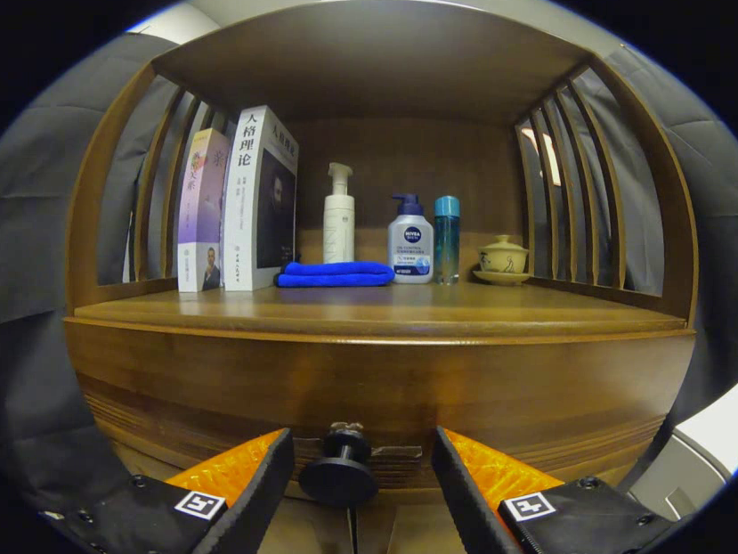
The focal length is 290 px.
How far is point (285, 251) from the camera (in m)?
0.411
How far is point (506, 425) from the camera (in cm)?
14.1
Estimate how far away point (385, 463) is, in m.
0.148
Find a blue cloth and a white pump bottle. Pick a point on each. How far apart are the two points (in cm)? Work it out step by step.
Blue cloth: at (334, 274), depth ≈ 34.1 cm
White pump bottle: at (338, 201), depth ≈ 37.8 cm
Gap across the image ≈ 12.8 cm
Depth gap = 37.8 − 34.1 = 3.7 cm
Straight-line distance = √(gap across the image² + depth gap²) = √(12.8² + 3.7²) = 13.3 cm
